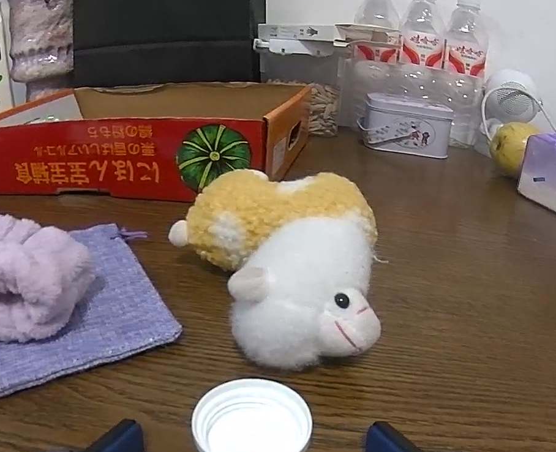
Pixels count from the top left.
is the purple woven pouch seen at (108, 311) further away than 50 cm from cam
A) Yes
B) No
-> B
is the spot at (370, 200) further away than 51 cm from cam
A) Yes
B) No
-> B
is the open red cardboard box seen at (133, 152) further away than 20 cm from cam
A) No
B) Yes
-> B
is the white bottle cap seen at (251, 430) further away than 7 cm from cam
A) Yes
B) No
-> A
is the spot at (256, 220) further away than 9.8 cm from cam
A) No
B) Yes
-> B
is the spot at (160, 45) further away than 40 cm from cam
A) Yes
B) No
-> A
